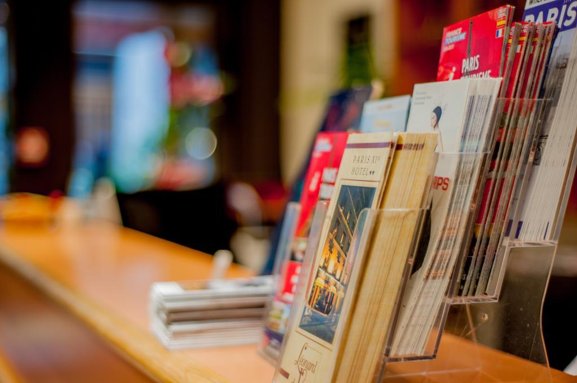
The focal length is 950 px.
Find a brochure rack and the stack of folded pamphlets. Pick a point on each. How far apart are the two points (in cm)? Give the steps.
Brochure rack: at (503, 290), depth ~ 70.8 cm
Stack of folded pamphlets: at (209, 312), depth ~ 89.4 cm
Difference across the image ~ 23.7 cm
Depth difference = 89.4 - 70.8 = 18.6 cm
Distance = sqrt(difference across the image**2 + depth difference**2) = sqrt(23.7**2 + 18.6**2) = 30.1 cm
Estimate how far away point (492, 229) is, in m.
0.691
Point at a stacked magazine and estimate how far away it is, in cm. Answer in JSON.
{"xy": [506, 147], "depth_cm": 68.1}
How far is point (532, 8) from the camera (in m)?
0.709
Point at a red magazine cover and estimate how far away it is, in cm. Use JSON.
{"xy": [308, 204], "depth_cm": 85.2}
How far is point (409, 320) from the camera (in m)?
0.682
